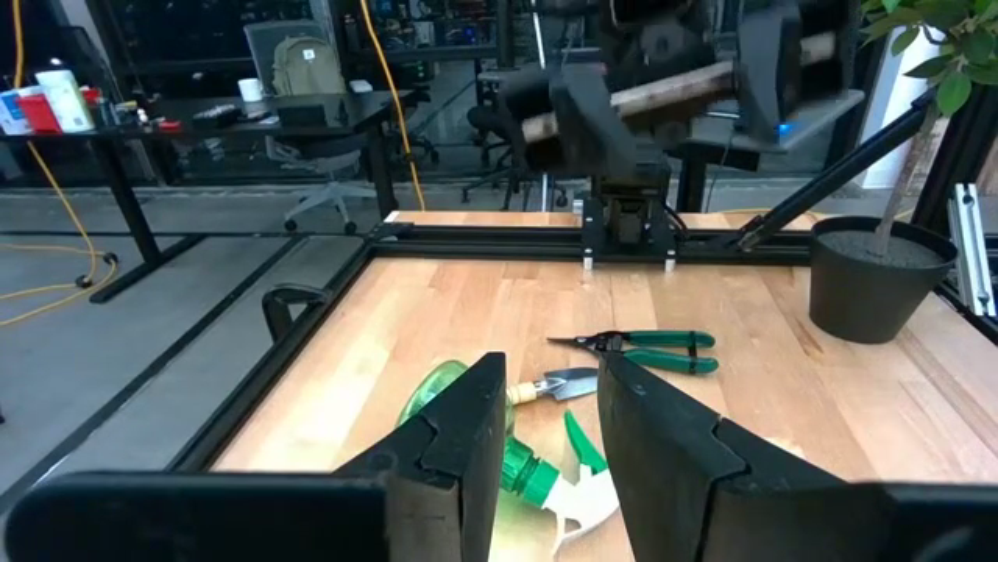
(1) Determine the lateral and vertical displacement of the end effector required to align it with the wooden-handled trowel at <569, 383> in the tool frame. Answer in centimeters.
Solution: Move the gripper 5.1 cm right and 19.2 cm down.
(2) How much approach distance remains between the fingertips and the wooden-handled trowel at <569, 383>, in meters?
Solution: 0.319 m in the pointing direction.
